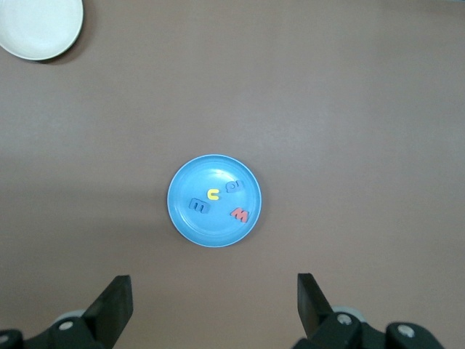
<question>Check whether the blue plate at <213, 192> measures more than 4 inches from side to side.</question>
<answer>Yes</answer>
